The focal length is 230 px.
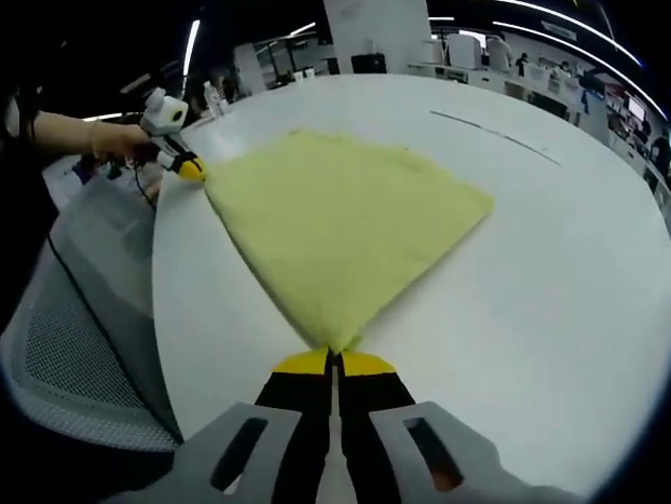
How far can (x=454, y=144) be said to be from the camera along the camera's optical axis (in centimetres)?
27.9

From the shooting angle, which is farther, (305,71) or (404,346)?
(305,71)

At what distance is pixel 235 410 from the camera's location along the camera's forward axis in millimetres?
54

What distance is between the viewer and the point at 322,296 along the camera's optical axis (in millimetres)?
155

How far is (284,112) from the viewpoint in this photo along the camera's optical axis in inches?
23.03

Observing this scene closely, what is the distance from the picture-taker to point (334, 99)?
0.583 meters

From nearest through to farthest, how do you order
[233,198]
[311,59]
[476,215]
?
[476,215]
[233,198]
[311,59]

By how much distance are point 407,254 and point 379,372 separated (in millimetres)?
99

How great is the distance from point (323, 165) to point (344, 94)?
1.803 feet

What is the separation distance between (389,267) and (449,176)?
5.57 inches

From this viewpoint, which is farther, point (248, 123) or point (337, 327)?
point (248, 123)

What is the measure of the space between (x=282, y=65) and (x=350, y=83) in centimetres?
492.1

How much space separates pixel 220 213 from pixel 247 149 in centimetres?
22.3

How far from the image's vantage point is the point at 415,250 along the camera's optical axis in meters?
0.162

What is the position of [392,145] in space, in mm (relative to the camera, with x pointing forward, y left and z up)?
(297, -81, 153)

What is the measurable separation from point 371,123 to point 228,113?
3.282 feet

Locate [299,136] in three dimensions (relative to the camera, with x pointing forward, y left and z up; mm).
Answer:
(371, 65, 208)

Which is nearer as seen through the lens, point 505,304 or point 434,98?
point 505,304

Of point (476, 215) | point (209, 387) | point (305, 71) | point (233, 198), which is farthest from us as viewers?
point (305, 71)

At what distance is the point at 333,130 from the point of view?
14.95 inches

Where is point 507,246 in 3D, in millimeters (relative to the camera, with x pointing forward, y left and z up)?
(151, -143, 4)

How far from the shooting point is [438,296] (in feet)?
0.458

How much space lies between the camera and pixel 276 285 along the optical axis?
0.169 m
